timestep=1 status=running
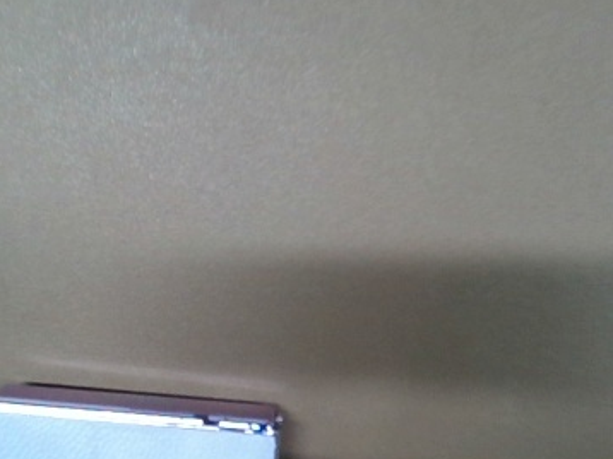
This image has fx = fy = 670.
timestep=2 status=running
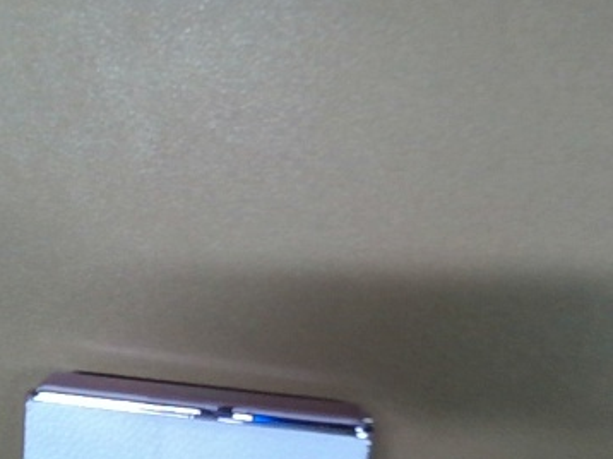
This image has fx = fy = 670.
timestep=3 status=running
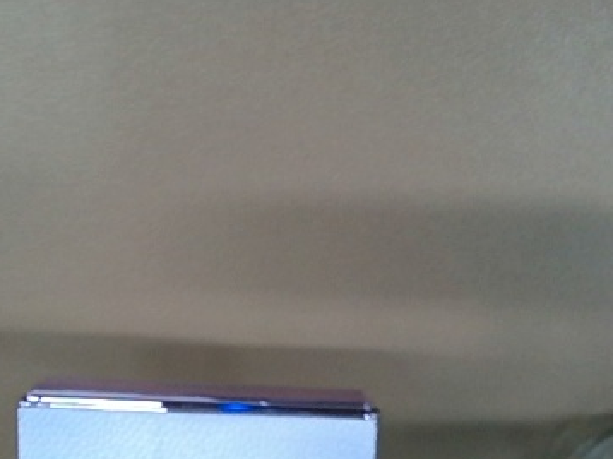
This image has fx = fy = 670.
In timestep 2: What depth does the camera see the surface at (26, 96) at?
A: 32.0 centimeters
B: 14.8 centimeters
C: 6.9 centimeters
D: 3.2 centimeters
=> B
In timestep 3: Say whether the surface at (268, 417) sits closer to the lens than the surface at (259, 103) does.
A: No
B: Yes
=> B
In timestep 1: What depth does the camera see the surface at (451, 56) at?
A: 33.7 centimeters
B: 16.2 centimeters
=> B
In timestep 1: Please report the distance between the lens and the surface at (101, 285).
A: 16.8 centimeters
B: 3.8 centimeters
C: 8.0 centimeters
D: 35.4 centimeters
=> A
